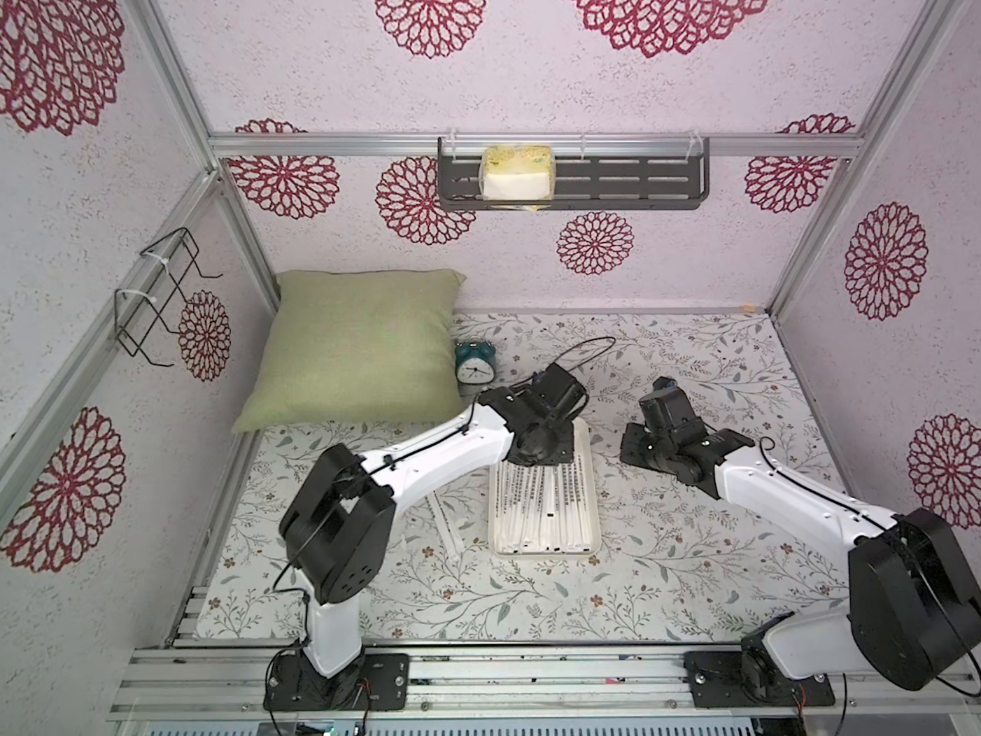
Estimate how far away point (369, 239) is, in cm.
113.2
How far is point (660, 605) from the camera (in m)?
0.829
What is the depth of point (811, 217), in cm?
109.4
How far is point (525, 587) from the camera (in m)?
0.845
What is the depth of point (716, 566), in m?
0.866
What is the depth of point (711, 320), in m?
1.237
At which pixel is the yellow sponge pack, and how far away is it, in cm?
(514, 175), 92.3 cm
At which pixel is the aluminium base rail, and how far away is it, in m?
(551, 689), 0.758 m
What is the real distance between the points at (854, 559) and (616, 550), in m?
0.473
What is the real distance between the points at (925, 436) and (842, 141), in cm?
54.2
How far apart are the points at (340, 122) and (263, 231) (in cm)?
31.6
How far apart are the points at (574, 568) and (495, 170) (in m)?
0.699
